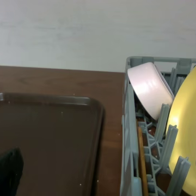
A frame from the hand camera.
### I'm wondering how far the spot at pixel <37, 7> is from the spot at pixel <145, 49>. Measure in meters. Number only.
0.352

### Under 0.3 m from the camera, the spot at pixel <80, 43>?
Nope

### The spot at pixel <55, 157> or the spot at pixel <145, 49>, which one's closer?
spot at pixel <55, 157>

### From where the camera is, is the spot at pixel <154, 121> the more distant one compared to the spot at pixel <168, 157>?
Yep

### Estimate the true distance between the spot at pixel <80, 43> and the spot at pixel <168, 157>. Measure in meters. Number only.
0.441

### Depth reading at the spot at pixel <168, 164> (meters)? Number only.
0.257

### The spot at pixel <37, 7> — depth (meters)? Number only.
0.535

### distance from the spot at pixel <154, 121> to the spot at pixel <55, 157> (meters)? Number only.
0.199

